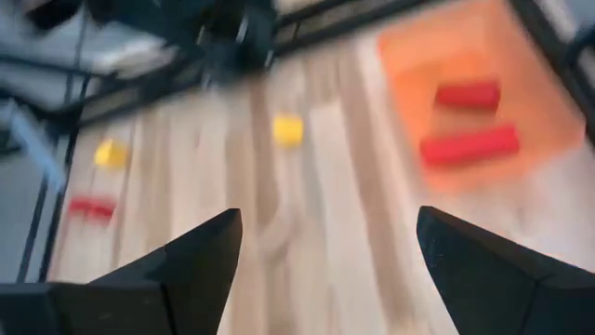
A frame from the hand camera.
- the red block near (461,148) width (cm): 3.0
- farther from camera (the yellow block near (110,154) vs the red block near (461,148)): yellow block
